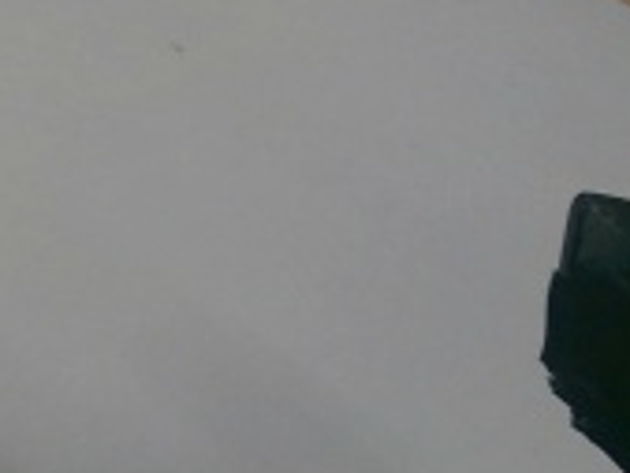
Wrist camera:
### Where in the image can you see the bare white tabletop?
(124,68)

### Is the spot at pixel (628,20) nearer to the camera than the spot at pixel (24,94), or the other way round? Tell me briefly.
It looks like the spot at pixel (24,94) is nearer.

